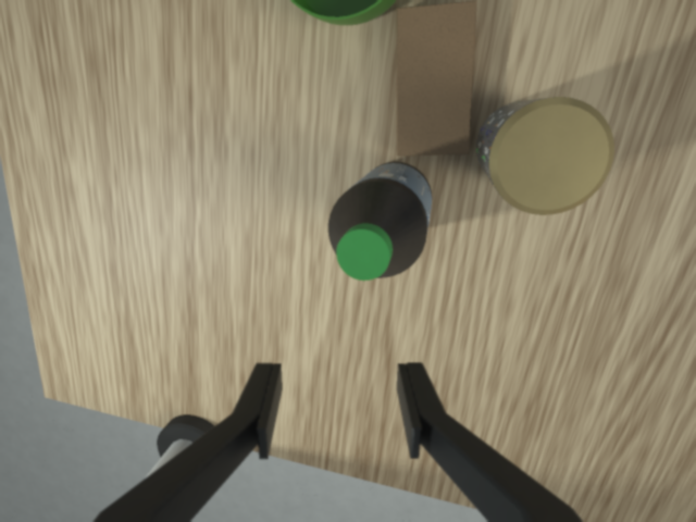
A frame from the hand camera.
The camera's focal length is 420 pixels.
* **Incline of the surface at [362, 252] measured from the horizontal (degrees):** 0
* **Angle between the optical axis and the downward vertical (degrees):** 23
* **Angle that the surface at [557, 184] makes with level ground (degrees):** 0
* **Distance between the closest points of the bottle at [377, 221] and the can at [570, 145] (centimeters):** 4
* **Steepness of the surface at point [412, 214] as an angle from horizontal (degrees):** 59
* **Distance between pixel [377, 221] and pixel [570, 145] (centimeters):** 11
